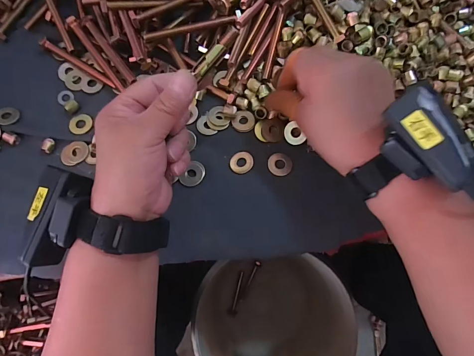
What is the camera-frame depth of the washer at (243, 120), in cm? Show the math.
Edges: (231, 121), (255, 121)
Actual size parallel to the image plane ≈ 2.5 cm
Apparent size = 255 − 231 = 24 px
Focal length ≈ 320 px
Distance = focal length × actual size ÷ apparent size = 320 × 2.5 ÷ 24 = 33.3 cm
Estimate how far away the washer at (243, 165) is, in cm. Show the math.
Edges: (229, 162), (253, 162)
Actual size parallel to the image plane ≈ 2.5 cm
Apparent size = 253 − 229 = 24 px
Distance = focal length × actual size ÷ apparent size = 320 × 2.5 ÷ 24 = 33.3 cm
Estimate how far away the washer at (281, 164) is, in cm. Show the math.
Edges: (267, 165), (292, 165)
Actual size parallel to the image plane ≈ 2.5 cm
Apparent size = 292 − 267 = 25 px
Distance = focal length × actual size ÷ apparent size = 320 × 2.5 ÷ 25 = 32.0 cm
